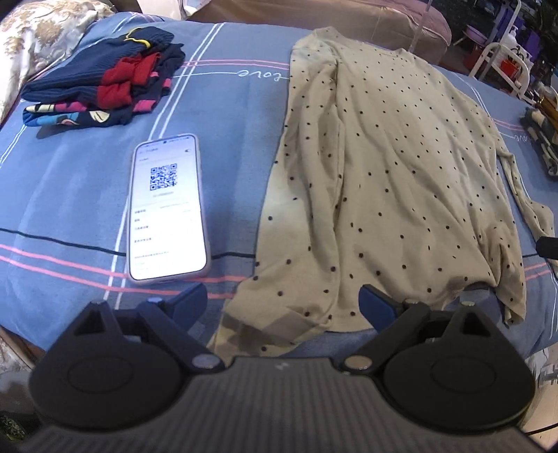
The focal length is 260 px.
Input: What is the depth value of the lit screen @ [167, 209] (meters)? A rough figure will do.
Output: 0.23 meters.
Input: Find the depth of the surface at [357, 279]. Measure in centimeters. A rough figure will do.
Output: 23 centimeters.
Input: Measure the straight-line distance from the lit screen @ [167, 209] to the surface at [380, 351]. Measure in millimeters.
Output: 223 millimeters.
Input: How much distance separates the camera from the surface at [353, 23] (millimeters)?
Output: 935 millimeters.
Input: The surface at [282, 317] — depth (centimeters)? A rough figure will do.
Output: 19 centimeters.
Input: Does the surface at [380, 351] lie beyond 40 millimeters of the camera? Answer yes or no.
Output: Yes.
